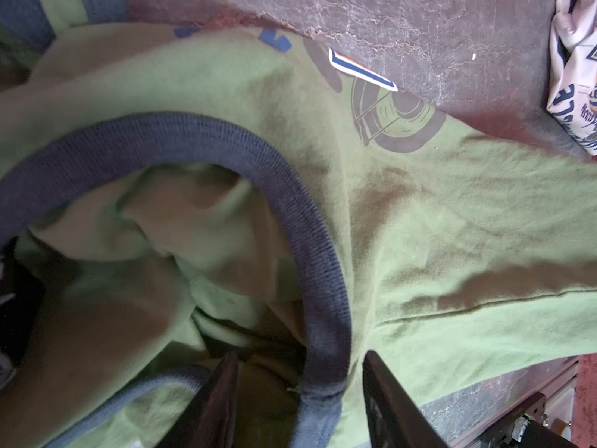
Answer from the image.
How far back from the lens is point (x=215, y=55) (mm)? Depth: 97 millimetres.
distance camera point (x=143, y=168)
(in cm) 9.9 centimetres or so.
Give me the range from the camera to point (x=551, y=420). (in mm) It's 487 millimetres away.
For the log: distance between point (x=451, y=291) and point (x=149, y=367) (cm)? 20.0 centimetres
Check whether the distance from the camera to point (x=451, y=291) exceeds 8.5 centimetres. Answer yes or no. Yes.
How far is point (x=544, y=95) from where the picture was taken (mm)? Approximately 373 millimetres.
